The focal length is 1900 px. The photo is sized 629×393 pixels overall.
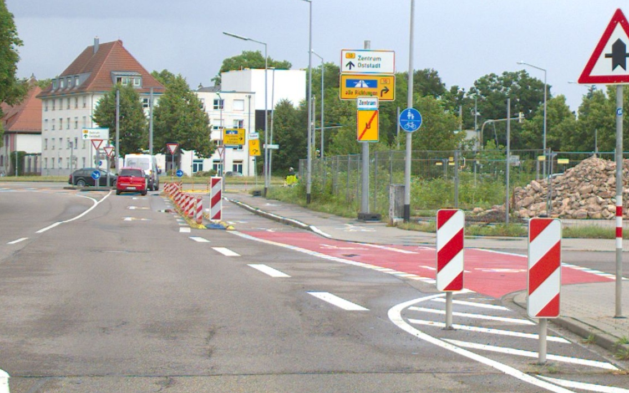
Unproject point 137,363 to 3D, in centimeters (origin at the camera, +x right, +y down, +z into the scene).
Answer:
(-136, 127, 1458)

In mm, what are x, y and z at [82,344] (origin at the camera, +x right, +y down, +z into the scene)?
(-1940, 1231, 15963)

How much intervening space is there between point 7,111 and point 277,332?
58.3 metres

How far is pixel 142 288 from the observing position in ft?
74.8

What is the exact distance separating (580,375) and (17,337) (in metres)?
5.16

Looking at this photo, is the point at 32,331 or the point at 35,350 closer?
the point at 35,350

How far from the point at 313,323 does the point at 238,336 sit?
1.64m

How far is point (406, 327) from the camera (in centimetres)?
1806

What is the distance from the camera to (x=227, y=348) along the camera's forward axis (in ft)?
51.3

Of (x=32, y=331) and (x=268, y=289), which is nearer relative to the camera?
(x=32, y=331)

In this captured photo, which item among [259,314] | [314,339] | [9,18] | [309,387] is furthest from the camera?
[9,18]

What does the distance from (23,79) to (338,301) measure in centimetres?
4286

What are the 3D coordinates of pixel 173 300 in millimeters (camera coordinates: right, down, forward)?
(-1549, 1140, 20978)

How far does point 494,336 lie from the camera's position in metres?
17.1

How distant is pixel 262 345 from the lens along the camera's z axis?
16174 mm

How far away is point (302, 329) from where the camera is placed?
691 inches

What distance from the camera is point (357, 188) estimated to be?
67067 mm

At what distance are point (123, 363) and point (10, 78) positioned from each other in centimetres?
4822

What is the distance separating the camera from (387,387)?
13053mm

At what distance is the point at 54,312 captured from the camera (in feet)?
62.8

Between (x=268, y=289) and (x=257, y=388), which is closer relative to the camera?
(x=257, y=388)

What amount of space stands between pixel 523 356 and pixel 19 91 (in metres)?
50.5

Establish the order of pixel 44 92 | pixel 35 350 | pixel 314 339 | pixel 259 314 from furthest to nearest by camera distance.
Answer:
pixel 44 92
pixel 259 314
pixel 314 339
pixel 35 350
